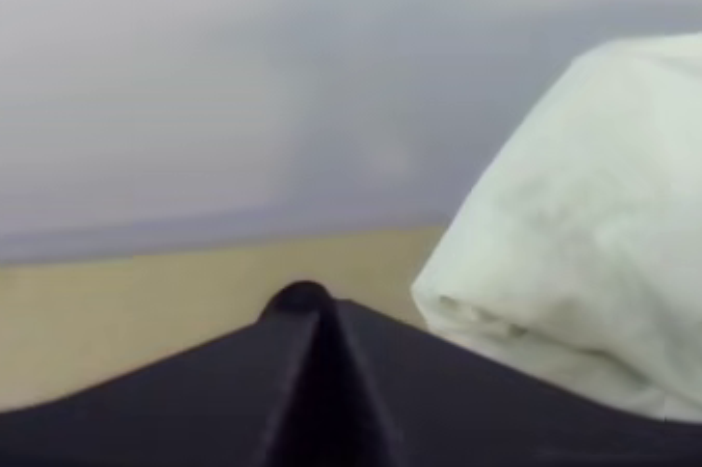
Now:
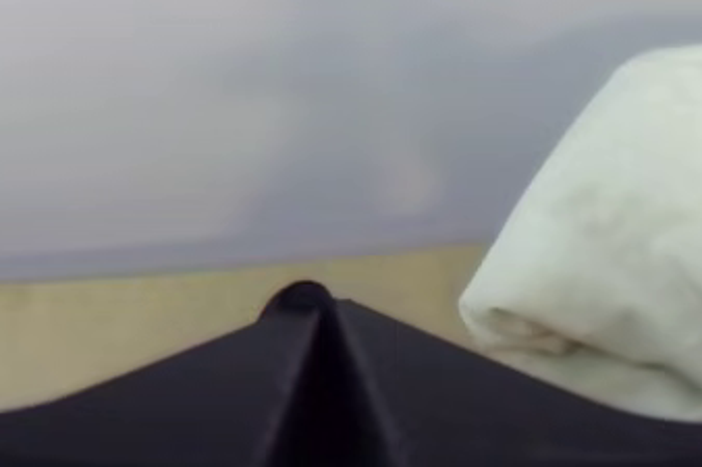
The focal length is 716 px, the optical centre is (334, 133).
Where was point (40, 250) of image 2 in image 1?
[28, 234]
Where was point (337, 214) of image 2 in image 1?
[315, 196]
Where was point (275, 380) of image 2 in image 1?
on the gripper
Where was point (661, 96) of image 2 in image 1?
[614, 89]
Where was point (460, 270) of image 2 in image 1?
[417, 257]
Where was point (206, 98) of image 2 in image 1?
[185, 85]
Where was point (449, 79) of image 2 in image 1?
[422, 65]
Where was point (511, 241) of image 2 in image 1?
[462, 232]
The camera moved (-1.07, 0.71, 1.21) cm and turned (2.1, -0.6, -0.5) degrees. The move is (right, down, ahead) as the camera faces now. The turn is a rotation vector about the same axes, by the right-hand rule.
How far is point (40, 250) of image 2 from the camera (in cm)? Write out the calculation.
In image 1: (28, 234)
Lens distortion: too large to triangulate
Estimated depth ≈ 52.9 cm
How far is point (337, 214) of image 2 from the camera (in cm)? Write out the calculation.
In image 1: (315, 196)
Lens distortion: small
With the camera's turn undone = (315, 196) rotated by (-2.1, 0.6, 0.5) degrees = (322, 222)
Parallax in x = 322 - 337 = -15 px
Pixels from centre = 322 - 334 = -12 px
Depth = (focal length · move right - pixels from centre · move ahead) / parallax = (716 · (-1.07) - (-12) · 1.21) / (-15) = (-766.12 - (-14.52)) / (-15) = -751.6 / (-15) = 50.1 cm
